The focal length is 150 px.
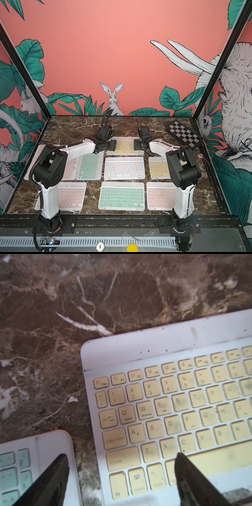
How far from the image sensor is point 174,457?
138 mm

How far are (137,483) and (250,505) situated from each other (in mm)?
102

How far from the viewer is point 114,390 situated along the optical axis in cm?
14.2

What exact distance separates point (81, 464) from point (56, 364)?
3.55 inches

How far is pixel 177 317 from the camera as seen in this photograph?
0.533 feet

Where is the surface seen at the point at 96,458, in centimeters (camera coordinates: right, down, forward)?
(-2.7, 6.6, 13.8)

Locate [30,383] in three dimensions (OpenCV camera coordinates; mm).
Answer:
(-92, 3, 143)

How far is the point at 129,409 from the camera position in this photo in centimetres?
14.0

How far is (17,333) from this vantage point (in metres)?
0.149

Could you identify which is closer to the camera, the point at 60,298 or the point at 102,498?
the point at 102,498

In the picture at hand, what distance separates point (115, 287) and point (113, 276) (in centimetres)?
1.4

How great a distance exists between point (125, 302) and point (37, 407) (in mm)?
132

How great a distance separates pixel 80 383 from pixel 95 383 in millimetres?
16

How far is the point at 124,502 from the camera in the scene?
0.131 m

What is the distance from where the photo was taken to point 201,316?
0.166 metres

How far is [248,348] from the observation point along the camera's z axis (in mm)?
156

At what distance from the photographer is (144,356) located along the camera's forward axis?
148 millimetres

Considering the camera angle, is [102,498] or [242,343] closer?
[102,498]

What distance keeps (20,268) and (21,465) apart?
186mm

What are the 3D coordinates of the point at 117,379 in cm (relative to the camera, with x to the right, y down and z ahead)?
(-0.8, 0.0, 14.3)
